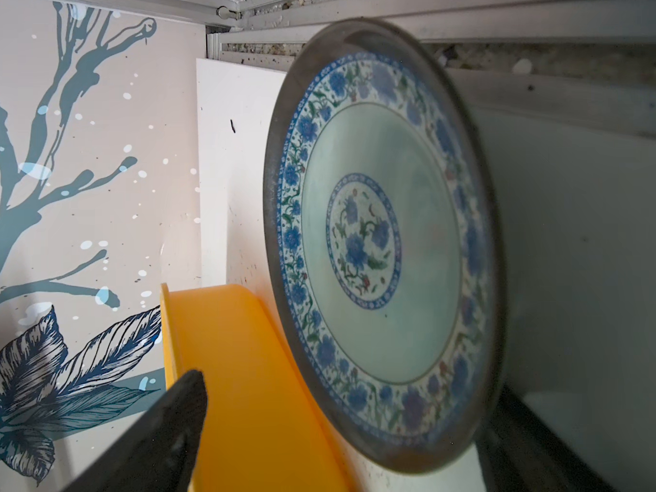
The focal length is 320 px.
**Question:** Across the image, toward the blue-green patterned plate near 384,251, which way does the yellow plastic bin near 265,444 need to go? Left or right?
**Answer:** right

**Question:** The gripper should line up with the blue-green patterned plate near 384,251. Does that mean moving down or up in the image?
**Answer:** up

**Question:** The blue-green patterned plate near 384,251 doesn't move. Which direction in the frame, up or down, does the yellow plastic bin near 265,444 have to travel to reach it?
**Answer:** up

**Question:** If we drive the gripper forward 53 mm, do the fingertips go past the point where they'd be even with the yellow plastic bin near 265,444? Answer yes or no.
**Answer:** yes

